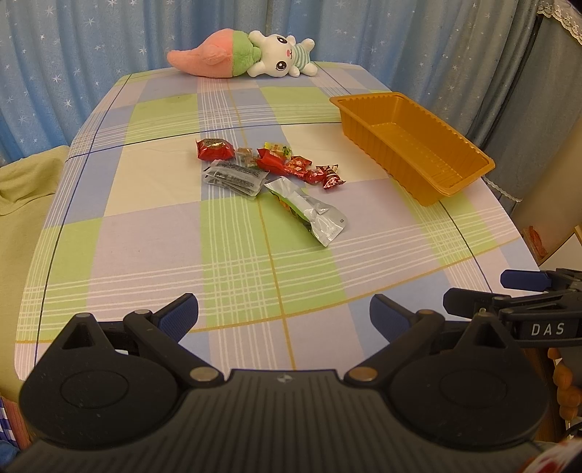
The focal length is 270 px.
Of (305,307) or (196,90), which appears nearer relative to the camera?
(305,307)

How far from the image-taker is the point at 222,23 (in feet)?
2.278

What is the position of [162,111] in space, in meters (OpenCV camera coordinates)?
(-0.255, -0.251, 0.493)

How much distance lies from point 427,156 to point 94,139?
0.667m

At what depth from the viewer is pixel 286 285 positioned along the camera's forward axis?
287 millimetres

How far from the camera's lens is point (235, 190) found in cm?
36.0

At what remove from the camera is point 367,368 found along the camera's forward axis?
6.2 cm

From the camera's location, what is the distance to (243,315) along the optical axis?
0.861ft

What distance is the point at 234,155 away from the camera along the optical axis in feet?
1.317

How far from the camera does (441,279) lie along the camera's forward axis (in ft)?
0.996

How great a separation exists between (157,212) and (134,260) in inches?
3.00

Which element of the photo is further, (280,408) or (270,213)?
(270,213)

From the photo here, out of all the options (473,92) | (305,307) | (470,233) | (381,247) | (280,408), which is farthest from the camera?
(473,92)

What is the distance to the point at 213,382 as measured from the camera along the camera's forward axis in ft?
0.189

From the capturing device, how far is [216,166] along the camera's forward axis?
14.38 inches

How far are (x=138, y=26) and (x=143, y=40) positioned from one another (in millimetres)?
56

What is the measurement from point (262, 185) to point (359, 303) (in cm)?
19.6

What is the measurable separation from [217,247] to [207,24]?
812 millimetres

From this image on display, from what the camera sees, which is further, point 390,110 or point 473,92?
point 473,92

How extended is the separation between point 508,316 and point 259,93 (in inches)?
23.83

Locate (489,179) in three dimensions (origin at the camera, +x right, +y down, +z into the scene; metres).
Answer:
(1.091, -0.272, 1.124)

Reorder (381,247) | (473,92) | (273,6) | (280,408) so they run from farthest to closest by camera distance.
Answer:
(473,92), (273,6), (381,247), (280,408)

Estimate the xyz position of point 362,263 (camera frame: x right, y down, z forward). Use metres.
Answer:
(0.093, 0.039, 0.311)
